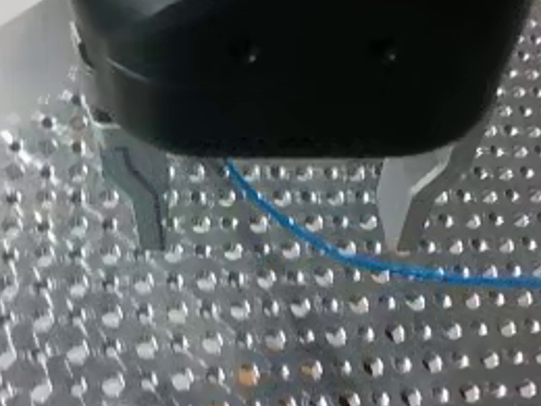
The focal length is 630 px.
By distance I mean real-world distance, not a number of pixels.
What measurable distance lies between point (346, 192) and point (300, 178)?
0.025 metres

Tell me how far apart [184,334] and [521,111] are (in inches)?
9.50

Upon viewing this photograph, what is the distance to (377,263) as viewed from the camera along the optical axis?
1.008 feet

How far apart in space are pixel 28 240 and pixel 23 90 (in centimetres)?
8.4

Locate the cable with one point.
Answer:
(329,252)

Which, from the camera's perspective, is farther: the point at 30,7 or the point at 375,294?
the point at 30,7

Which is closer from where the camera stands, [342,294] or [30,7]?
[342,294]

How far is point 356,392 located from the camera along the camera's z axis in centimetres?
27.7

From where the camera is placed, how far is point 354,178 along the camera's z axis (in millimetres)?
334

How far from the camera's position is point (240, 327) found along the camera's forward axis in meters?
0.279

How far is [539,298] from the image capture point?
0.321 meters

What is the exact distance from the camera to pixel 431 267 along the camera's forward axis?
31.6 cm

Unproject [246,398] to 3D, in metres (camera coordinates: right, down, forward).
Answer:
(-0.010, 0.082, 0.265)

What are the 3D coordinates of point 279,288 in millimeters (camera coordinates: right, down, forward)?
(4, 39, 292)

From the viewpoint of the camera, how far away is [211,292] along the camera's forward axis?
284 millimetres

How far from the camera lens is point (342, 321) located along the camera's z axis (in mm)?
291

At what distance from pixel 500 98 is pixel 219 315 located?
0.719 ft

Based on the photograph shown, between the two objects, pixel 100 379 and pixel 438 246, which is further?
pixel 438 246
